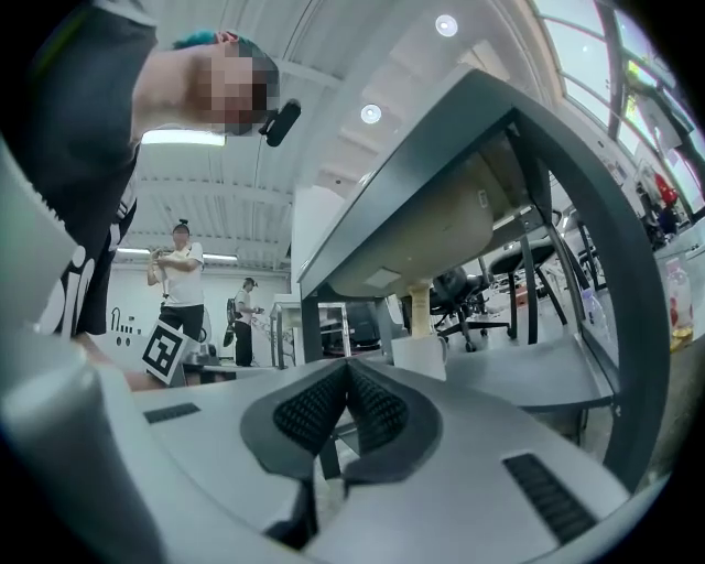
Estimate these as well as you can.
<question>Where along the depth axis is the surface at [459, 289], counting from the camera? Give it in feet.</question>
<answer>3.1</answer>
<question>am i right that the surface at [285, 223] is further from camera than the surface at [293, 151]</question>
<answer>Yes</answer>
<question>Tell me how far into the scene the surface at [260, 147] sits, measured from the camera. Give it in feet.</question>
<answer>5.5</answer>
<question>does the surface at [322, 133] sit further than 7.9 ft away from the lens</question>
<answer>No</answer>
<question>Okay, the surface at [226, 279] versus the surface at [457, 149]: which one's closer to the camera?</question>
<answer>surface at [457, 149]</answer>
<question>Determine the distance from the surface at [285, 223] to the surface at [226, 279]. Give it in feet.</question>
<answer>9.0</answer>
